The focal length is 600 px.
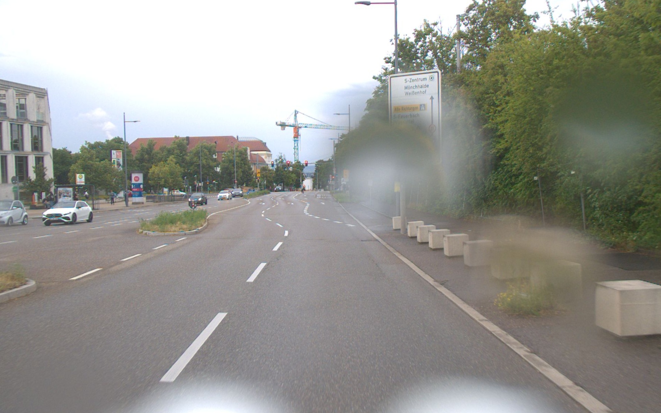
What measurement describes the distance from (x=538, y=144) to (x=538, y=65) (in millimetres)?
2298

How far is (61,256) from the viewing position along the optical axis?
1496 cm

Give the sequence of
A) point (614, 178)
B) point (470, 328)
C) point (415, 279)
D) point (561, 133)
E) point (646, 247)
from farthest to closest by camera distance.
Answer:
1. point (561, 133)
2. point (614, 178)
3. point (646, 247)
4. point (415, 279)
5. point (470, 328)

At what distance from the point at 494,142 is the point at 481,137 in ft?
14.3

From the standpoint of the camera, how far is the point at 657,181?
11827 mm

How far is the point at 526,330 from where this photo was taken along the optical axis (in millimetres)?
6585

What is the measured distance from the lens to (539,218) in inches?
795

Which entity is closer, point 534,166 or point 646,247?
point 646,247

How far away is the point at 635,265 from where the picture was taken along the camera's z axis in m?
10.6

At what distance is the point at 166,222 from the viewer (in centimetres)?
2483

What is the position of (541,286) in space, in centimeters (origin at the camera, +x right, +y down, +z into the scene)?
(284, 102, 813)

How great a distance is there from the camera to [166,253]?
51.1 ft

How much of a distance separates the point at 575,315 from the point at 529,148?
1218 cm

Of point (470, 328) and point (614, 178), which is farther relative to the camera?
point (614, 178)

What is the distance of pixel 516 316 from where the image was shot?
7.41 meters

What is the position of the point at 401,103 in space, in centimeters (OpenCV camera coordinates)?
(256, -353, 2168)

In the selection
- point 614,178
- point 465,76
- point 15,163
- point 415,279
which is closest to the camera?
point 415,279

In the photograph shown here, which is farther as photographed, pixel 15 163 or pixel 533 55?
pixel 15 163

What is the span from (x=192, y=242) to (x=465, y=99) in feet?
39.9

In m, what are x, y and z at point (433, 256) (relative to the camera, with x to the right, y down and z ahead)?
(2.40, 1.11, 14.03)

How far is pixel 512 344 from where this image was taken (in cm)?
625

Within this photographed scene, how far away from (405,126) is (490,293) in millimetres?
13408

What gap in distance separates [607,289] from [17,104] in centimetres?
8470
